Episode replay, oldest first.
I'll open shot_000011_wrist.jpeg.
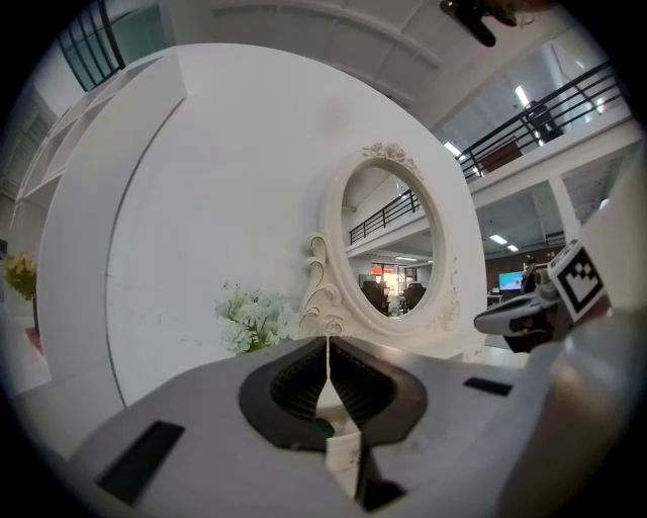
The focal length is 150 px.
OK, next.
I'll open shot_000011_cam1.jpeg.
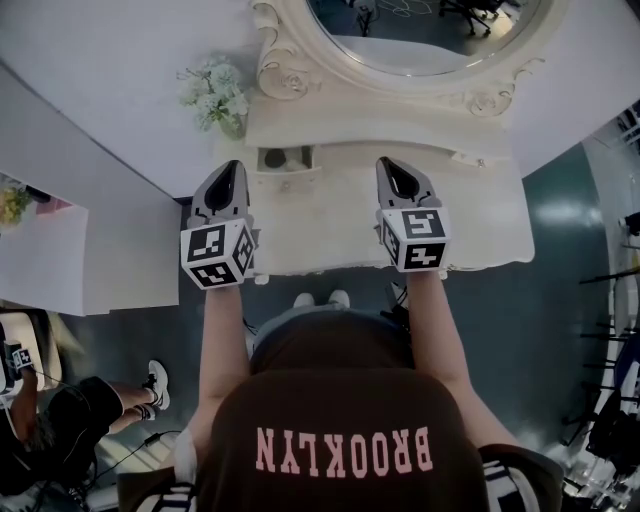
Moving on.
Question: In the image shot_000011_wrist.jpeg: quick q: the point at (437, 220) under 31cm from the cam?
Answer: Nope

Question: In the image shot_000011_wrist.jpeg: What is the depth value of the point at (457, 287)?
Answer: 51.7cm

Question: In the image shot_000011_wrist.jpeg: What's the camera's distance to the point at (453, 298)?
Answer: 50.2cm

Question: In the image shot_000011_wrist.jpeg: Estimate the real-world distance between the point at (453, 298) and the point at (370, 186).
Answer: 55.4cm

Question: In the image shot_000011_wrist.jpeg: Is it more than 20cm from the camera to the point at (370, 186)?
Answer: Yep

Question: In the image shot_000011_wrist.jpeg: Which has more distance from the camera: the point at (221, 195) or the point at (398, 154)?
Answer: The point at (398, 154)

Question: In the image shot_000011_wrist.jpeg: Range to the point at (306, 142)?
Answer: 47.9cm

